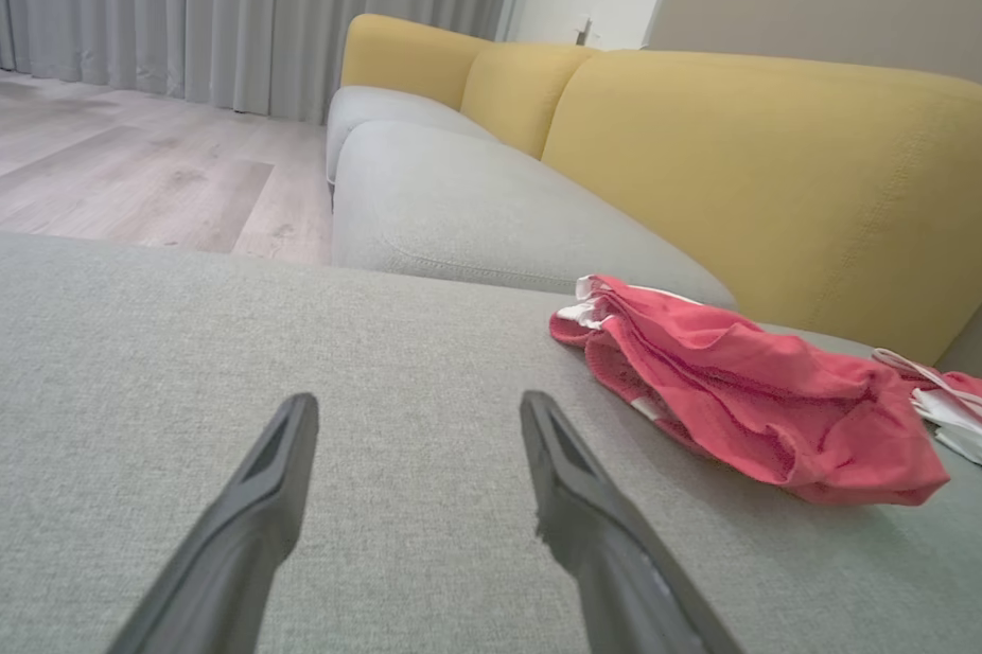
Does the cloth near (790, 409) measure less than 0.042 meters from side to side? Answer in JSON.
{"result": false}

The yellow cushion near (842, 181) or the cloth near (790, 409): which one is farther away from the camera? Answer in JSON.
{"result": "yellow cushion"}

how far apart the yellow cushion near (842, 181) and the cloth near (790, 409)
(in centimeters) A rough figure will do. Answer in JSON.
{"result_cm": 61}

